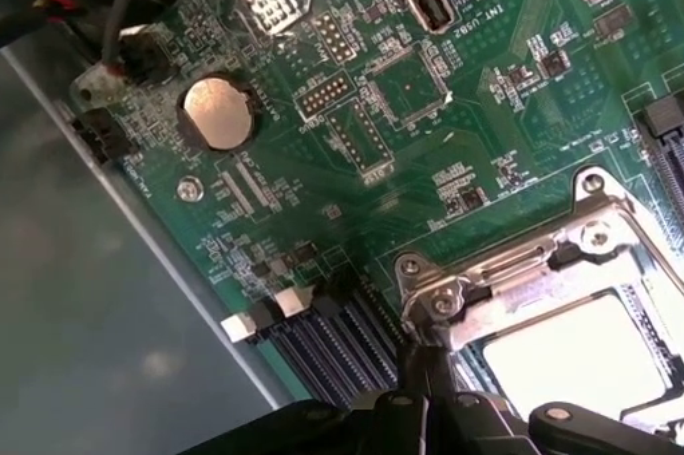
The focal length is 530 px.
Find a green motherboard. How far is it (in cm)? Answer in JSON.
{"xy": [396, 48], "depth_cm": 13.6}
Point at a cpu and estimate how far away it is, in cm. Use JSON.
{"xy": [573, 359], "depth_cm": 15.2}
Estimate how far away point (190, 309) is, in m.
0.168
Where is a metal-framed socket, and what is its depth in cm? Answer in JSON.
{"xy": [596, 234], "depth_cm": 13.9}
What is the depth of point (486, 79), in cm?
13.5
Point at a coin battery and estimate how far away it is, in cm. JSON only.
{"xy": [218, 115], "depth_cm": 14.5}
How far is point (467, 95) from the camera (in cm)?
13.7
